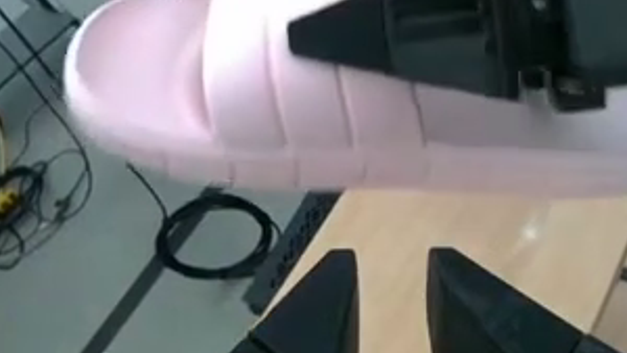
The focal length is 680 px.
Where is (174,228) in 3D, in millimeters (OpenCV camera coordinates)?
(-382, 142, 1876)

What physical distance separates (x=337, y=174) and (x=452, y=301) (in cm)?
16.3

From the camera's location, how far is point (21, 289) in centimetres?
211.9

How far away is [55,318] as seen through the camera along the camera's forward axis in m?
1.99

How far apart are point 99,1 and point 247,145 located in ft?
10.29

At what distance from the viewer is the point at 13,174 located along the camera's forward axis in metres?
2.46

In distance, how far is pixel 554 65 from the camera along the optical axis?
190mm

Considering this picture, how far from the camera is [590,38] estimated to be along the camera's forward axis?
126mm

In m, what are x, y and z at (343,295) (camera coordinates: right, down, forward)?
(0.004, 0.015, 0.086)

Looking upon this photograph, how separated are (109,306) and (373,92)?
1.85 meters

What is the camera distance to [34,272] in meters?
2.15

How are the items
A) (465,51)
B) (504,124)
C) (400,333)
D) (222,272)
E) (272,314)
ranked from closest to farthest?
(272,314), (465,51), (504,124), (400,333), (222,272)

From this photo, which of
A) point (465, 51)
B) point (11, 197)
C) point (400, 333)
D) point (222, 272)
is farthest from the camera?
point (11, 197)

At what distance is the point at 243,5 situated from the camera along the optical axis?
9.37 inches

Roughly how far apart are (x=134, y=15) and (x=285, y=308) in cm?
20.7

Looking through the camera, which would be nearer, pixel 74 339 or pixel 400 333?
pixel 400 333

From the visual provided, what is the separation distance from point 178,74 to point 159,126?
0.075 ft

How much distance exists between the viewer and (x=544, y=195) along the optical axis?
27.0cm

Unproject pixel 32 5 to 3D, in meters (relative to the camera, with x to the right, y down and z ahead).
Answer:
(-1.281, -0.782, 3.065)

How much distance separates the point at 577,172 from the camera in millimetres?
257

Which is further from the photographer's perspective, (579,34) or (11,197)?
(11,197)

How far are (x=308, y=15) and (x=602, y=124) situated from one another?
0.12 meters

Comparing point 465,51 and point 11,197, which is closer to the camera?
point 465,51
